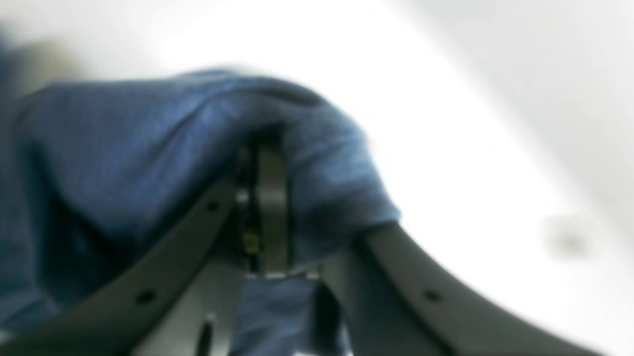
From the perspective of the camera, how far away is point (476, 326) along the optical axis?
5.6 cm

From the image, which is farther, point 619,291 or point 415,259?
point 619,291

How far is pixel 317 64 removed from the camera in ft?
1.43

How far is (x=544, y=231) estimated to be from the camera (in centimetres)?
51.7

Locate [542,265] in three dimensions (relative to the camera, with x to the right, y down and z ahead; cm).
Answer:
(30.6, 11.9, 49.3)

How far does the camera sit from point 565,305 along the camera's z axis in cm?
48.9

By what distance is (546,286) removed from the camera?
48.4cm

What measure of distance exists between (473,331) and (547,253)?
545mm

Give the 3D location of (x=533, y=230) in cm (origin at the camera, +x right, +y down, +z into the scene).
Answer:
(30.3, 7.5, 50.8)

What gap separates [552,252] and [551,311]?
8.2 cm

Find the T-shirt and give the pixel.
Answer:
[140,147]

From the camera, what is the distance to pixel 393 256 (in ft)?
0.24

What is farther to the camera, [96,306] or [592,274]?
[592,274]

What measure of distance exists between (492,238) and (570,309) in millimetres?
152

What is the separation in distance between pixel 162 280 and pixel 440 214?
423 mm

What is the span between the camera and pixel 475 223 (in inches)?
18.33

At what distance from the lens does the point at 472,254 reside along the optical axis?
44.8 centimetres
